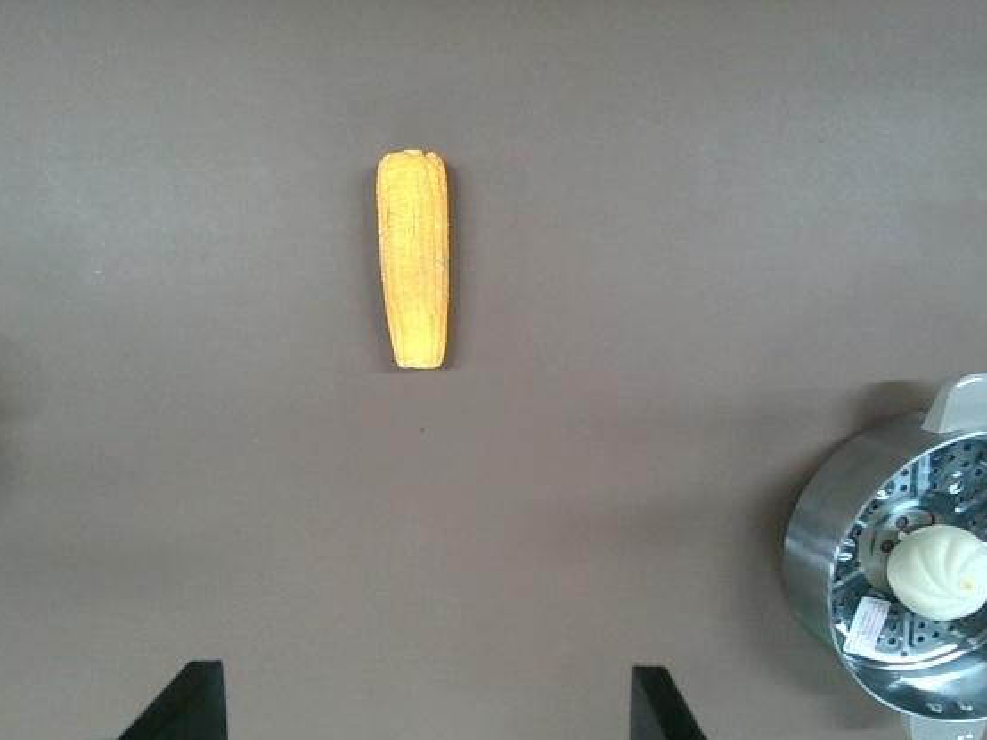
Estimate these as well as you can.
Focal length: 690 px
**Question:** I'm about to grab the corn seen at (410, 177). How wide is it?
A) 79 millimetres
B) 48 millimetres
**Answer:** B

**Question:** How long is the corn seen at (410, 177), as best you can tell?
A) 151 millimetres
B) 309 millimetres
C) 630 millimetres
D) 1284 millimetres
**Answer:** A

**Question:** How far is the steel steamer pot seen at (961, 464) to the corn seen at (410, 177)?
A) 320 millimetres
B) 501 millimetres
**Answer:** B

